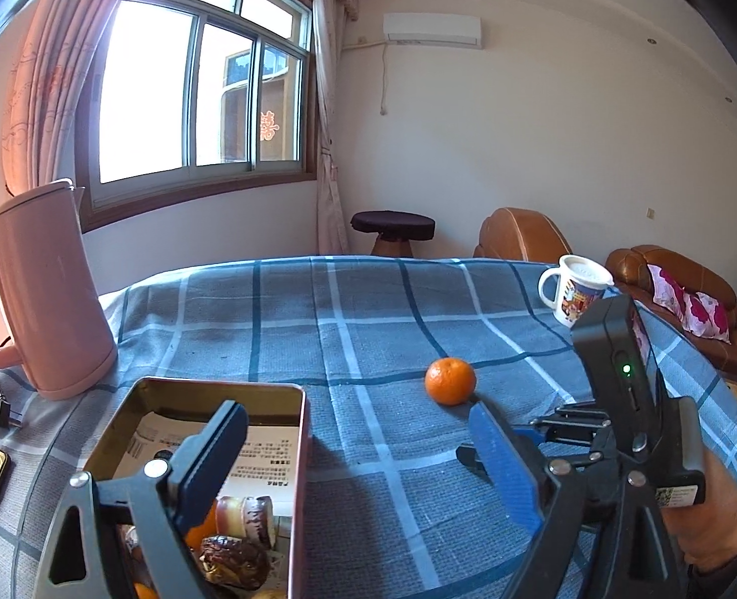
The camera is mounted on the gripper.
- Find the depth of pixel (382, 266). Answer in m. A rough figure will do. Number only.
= 0.4
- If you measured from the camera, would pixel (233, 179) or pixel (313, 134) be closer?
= pixel (233, 179)
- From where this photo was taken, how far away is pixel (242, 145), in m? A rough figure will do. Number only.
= 1.6
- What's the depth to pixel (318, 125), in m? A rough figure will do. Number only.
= 2.1
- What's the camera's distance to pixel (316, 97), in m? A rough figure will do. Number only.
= 2.0
